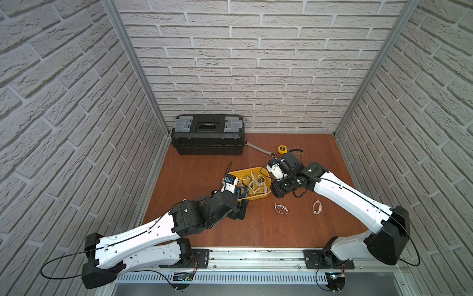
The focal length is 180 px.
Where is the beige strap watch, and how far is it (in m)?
(258, 182), 0.954 m
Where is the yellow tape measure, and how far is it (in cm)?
(282, 149), 111.0 cm
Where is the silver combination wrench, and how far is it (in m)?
(246, 143), 1.162 m
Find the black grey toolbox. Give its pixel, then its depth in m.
(199, 134), 0.978 m
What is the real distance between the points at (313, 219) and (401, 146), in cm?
49.5
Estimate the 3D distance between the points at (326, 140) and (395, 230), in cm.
85.8
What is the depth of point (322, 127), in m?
1.250
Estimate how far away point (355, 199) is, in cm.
47.0
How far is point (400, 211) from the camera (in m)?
0.431
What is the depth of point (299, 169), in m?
0.606
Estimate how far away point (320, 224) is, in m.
0.856
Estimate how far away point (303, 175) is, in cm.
54.2
